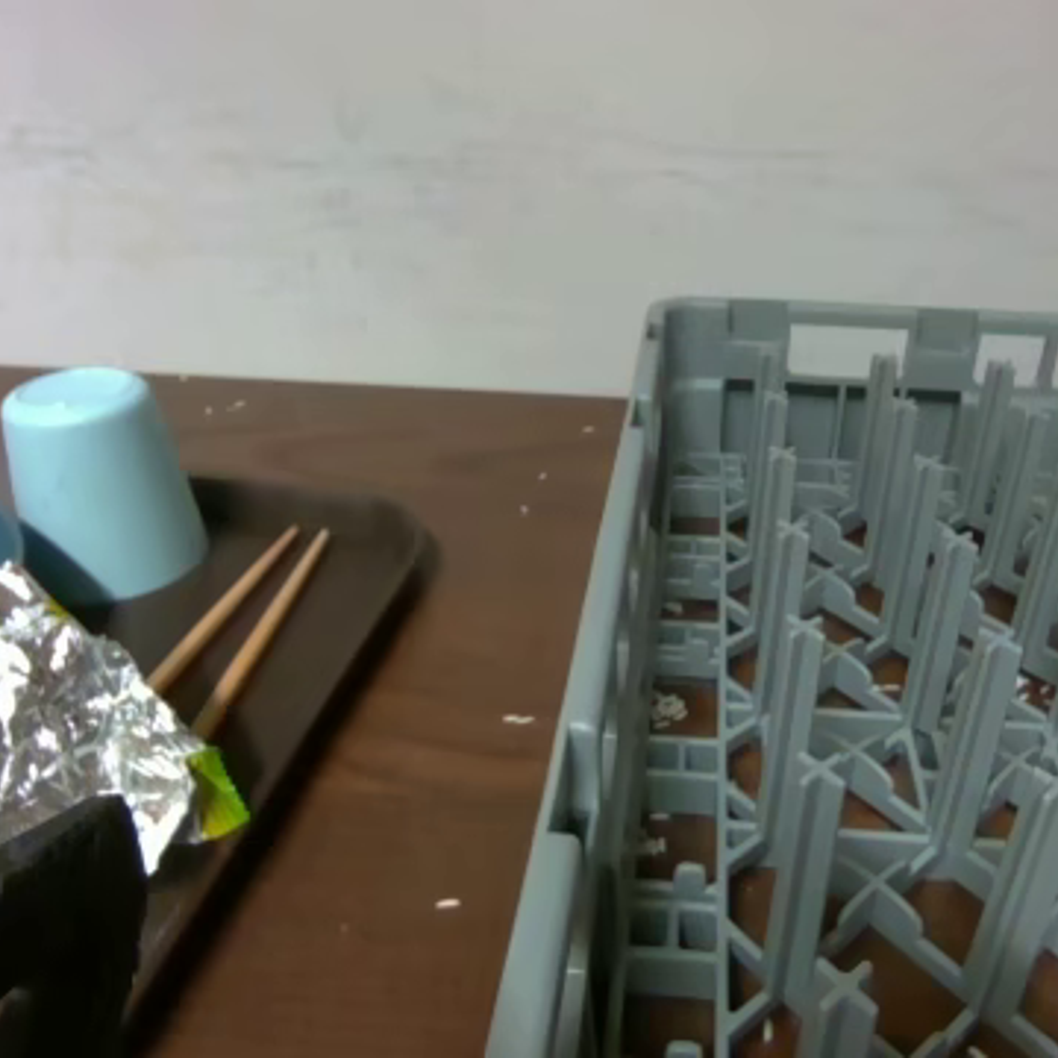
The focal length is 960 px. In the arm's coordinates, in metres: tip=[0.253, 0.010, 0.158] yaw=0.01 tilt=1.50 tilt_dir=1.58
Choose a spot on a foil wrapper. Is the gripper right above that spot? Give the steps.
Foil wrapper: at (7, 721)
Where the gripper would land: below the image
Offset right in the image ≈ -0.175 m
Offset up in the image ≈ 0.136 m
Image right, in the arm's axes = (cos(yaw), sin(yaw)) = (cos(0.01), sin(0.01)) = (1.000, 0.010)
Image up, in the arm's axes = (-sin(yaw), cos(yaw)) = (-0.010, 1.000)
Move = offset right * image right + offset up * image up = -0.175 * (1.000, 0.010) + 0.136 * (-0.010, 1.000) = (-0.176, 0.134) m
New position = tip + move = (0.253, 0.010) + (-0.176, 0.134) = (0.077, 0.144) m
Distance to move = sqrt((-0.176)^2 + 0.134^2) = 0.221 m
Lined up (within 0.02 m)? 0.221 >= 0.02, so no
